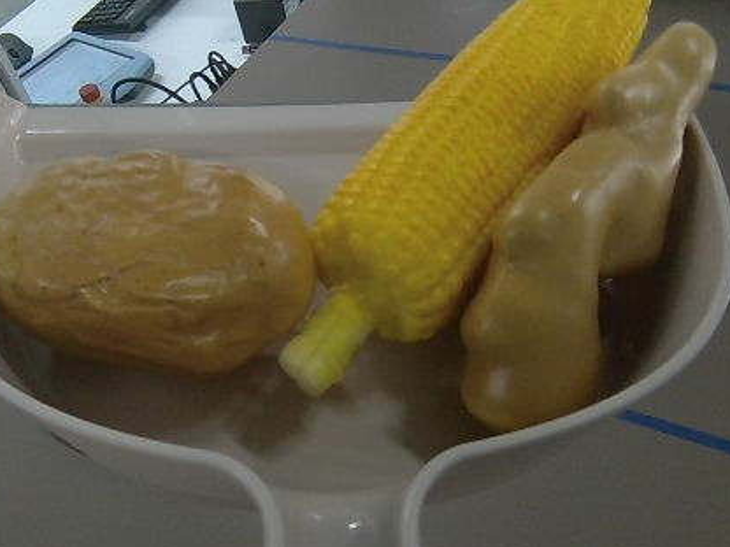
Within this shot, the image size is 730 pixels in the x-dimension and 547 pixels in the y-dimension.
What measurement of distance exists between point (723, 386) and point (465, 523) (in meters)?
0.20

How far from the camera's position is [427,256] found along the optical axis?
0.629 ft

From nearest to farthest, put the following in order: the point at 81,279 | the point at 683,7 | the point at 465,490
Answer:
the point at 465,490 → the point at 81,279 → the point at 683,7

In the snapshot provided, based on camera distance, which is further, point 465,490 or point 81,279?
point 81,279

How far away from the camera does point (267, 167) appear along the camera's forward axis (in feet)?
0.81

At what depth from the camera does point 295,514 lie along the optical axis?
0.474 feet

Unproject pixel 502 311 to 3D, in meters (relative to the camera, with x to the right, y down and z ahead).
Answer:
(0.031, 0.009, 0.187)

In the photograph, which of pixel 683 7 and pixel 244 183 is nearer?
pixel 244 183

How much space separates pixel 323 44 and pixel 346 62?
56mm

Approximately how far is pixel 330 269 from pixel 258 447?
48 millimetres

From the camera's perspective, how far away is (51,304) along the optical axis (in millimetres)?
182

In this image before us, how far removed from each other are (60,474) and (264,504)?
546mm

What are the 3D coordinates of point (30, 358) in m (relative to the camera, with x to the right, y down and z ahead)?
(-0.082, 0.021, 0.195)

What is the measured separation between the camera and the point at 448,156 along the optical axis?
20.0 cm

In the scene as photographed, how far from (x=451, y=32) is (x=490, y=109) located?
2.682 feet

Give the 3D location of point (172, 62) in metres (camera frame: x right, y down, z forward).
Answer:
(-0.292, -0.321, 1.242)

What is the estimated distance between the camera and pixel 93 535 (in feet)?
1.89

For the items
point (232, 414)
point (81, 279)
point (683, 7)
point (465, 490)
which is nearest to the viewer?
point (465, 490)

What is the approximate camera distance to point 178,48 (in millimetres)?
1272

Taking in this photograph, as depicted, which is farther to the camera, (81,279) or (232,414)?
(232,414)

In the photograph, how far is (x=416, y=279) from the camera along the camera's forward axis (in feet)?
0.63

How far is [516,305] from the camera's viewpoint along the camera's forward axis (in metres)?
0.19

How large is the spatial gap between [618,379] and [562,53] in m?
0.08
